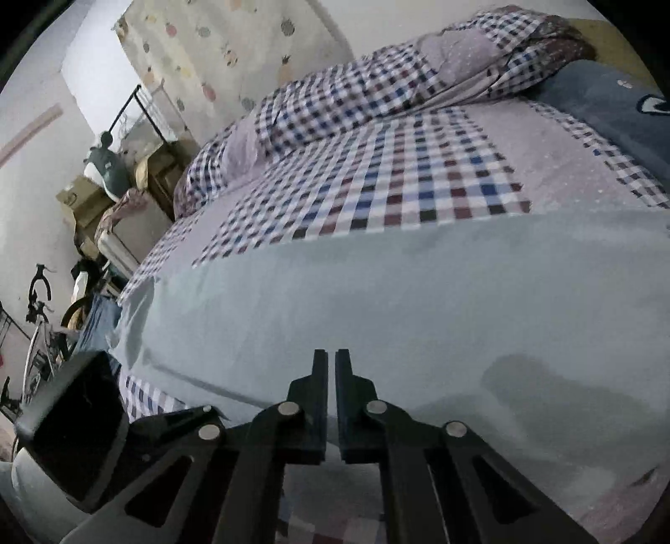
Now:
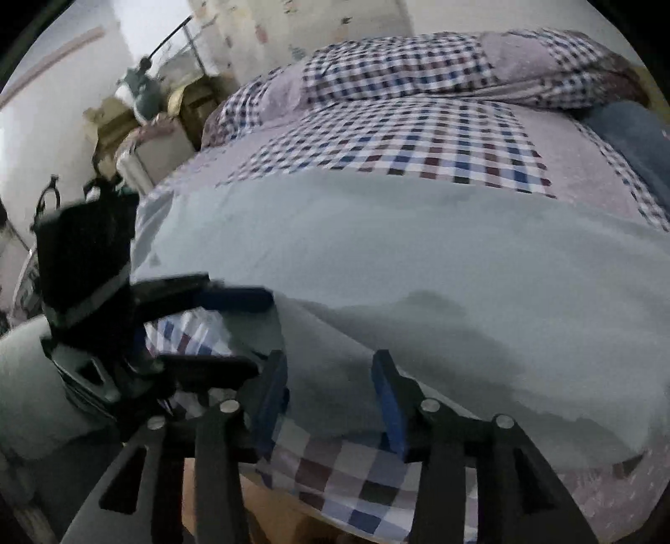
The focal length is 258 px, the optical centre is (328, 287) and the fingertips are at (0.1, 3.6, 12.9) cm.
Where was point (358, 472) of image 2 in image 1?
[364, 540]
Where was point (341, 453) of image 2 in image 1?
[348, 527]
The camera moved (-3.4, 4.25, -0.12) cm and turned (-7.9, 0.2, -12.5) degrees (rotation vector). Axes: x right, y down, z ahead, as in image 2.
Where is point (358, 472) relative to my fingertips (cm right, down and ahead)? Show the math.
Same point in image 1: (364, 540)
Lens distortion: too large to triangulate
Estimated depth ≈ 14.5 cm
Right of the camera ≈ 2.1 cm
Down from the camera ≈ 13.0 cm
Offset = (right, down, depth) - fingertips = (2.1, 13.0, 14.5) - (0.1, 3.6, 12.9) = (2.0, 9.4, 1.6) cm
Between the fingers? no
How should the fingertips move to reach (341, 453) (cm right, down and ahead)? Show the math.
Same point in image 1: (348, 527)
Lens distortion: too large to triangulate
Estimated depth ≈ 15.7 cm
Right of the camera ≈ 0.9 cm
Down from the camera ≈ 11.9 cm
Offset = (right, down, depth) - fingertips = (0.9, 11.9, 15.7) - (0.1, 3.6, 12.9) = (0.8, 8.3, 2.8) cm
Between the fingers? no
